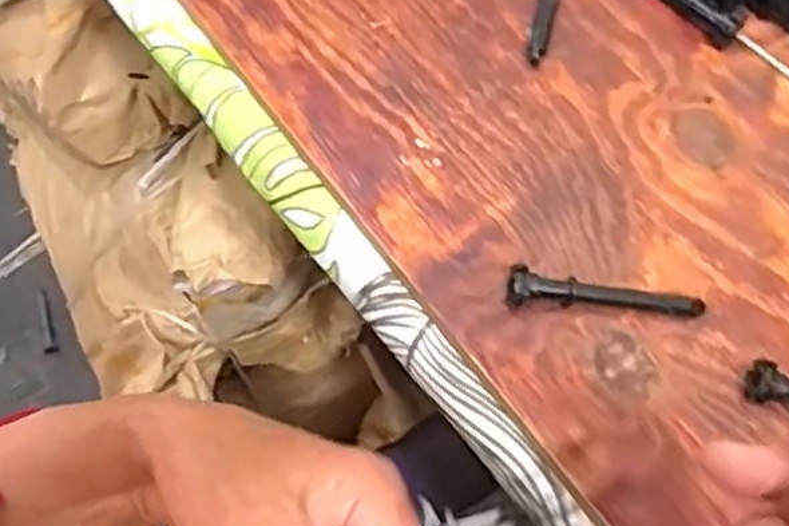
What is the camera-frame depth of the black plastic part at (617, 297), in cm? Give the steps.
Edge pixels: (506, 284), (700, 298)
Actual size parallel to the image plane ≈ 9.6 cm
Apparent size = √((700 − 506)² + (298 − 284)²) = 195 px
Focal length ≈ 820 px
Distance from the camera = focal length × actual size ÷ apparent size = 820 × 9.6 ÷ 195 = 40.4 cm
